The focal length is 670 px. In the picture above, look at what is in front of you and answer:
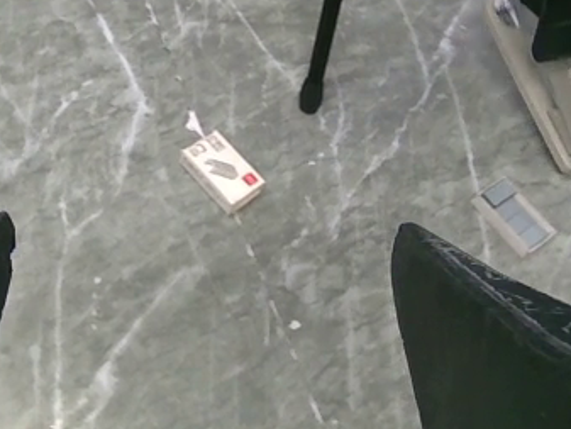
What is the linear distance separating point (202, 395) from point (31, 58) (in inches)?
10.81

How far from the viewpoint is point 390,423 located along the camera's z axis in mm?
418

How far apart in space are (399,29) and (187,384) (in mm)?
342

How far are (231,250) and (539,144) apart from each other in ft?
0.876

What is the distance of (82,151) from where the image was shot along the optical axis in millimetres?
451

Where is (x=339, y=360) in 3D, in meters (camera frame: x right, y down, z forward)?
(0.033, 0.090, 0.427)

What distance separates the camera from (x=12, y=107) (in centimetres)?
45.4

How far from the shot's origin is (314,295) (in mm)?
442

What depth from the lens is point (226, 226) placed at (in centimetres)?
45.0

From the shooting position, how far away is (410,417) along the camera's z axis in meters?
0.422

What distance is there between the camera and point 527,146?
53.5 cm

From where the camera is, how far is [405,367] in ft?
1.426

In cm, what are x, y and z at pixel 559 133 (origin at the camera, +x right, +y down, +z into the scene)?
(20.5, -6.2, 51.3)

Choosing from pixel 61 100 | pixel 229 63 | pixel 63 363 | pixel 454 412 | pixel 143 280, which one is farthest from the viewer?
pixel 229 63

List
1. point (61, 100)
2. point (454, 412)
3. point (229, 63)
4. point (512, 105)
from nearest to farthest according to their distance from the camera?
point (454, 412) → point (61, 100) → point (229, 63) → point (512, 105)

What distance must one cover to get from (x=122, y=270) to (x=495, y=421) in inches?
13.79

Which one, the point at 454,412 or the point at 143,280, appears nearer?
the point at 454,412

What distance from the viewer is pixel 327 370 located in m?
0.423

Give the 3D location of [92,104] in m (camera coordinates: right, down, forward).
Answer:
(-0.141, -0.080, 0.469)

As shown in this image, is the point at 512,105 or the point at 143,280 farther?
the point at 512,105

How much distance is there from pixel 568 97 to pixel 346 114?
159 mm

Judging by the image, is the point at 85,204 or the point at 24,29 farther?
the point at 24,29

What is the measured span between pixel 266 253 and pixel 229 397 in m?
0.097
